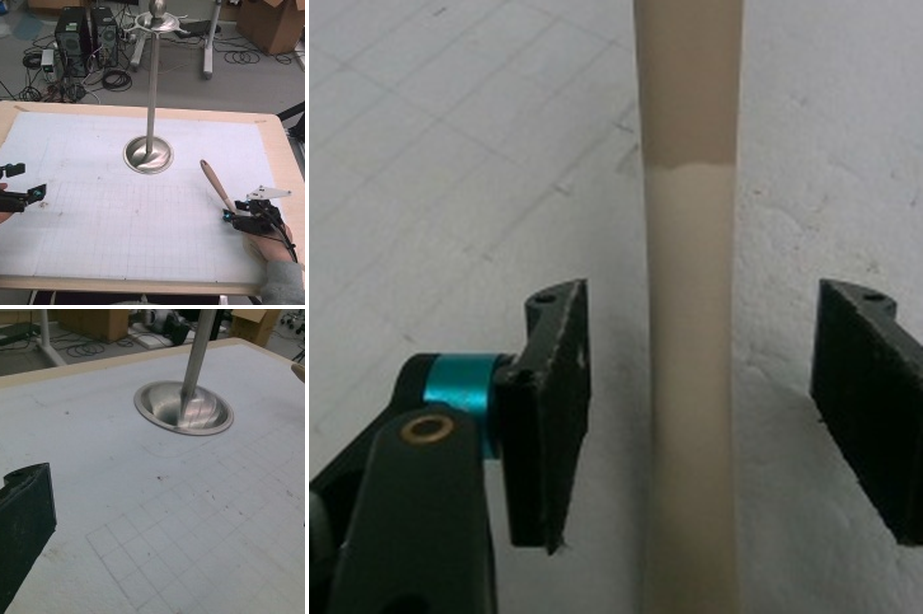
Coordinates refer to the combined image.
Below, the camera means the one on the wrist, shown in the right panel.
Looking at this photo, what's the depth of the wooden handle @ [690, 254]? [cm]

8.9 centimeters

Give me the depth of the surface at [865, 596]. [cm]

9.1 centimeters

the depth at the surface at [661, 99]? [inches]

3.4 inches

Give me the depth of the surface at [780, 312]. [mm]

116 millimeters

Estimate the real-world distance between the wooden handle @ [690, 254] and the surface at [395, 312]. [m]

0.069 meters

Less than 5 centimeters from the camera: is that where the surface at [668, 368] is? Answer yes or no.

No

